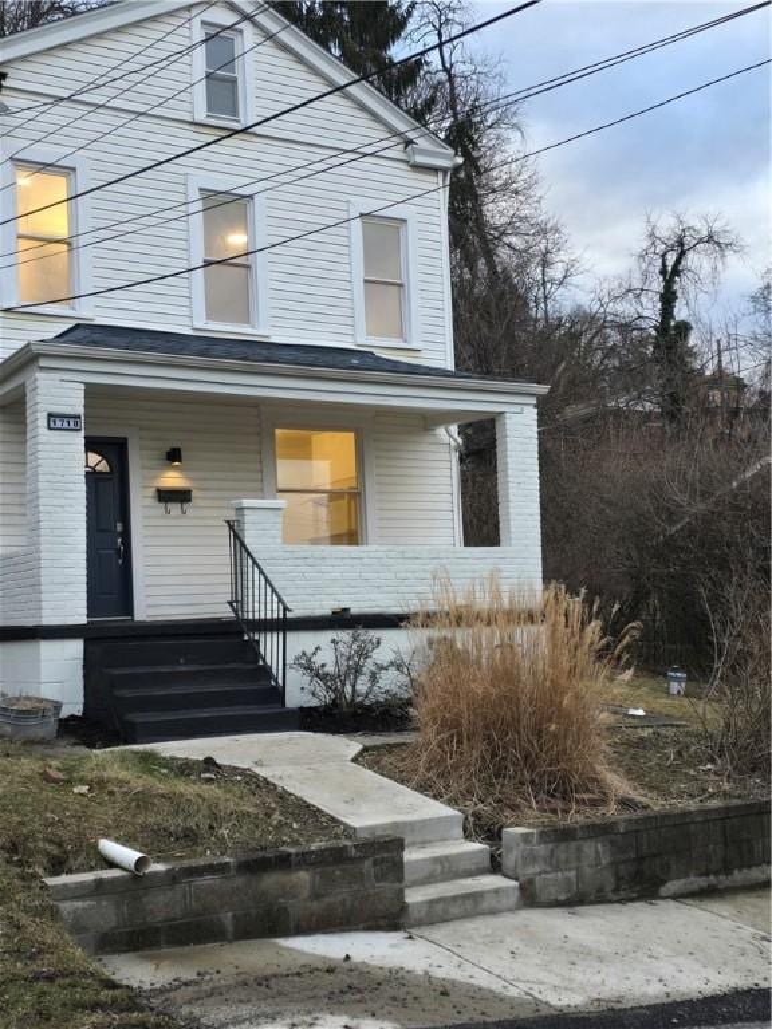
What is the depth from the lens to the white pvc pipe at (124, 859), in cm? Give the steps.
Opposite edges: (96, 843), (151, 866)
Actual size across the view ~ 26.6 cm
Size in pixels = sqrt((151 - 96)**2 + (866 - 843)**2) = 60 px
Focal length ~ 1050 px
Depth = focal length * actual size / size in pixels = 1050 * 26.6 / 60 = 465.5 cm
